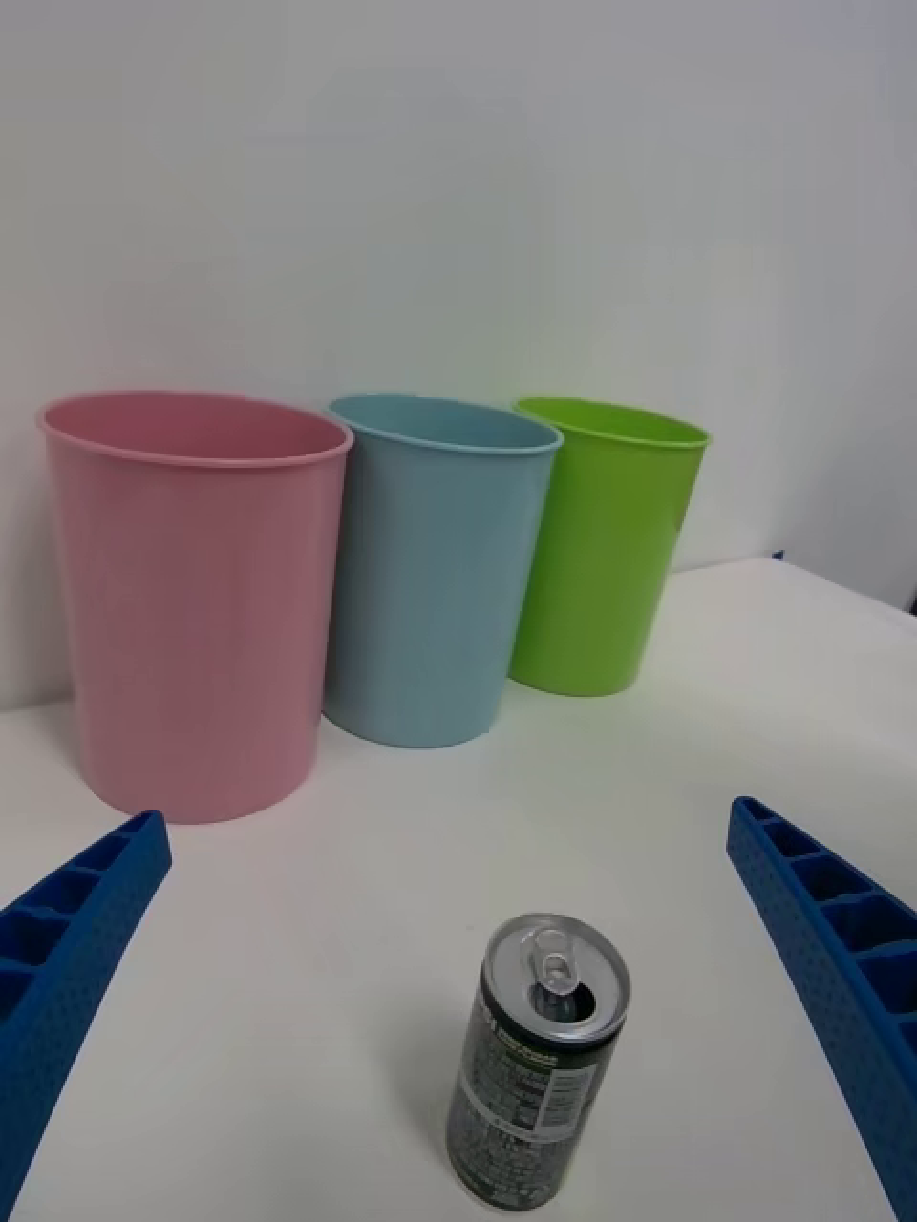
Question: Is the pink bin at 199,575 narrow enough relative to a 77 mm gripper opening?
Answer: no

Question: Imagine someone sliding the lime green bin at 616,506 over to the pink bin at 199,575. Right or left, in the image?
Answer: left

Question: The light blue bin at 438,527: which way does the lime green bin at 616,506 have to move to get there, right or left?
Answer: left

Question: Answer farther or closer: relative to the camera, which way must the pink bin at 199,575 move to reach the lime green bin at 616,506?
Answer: farther

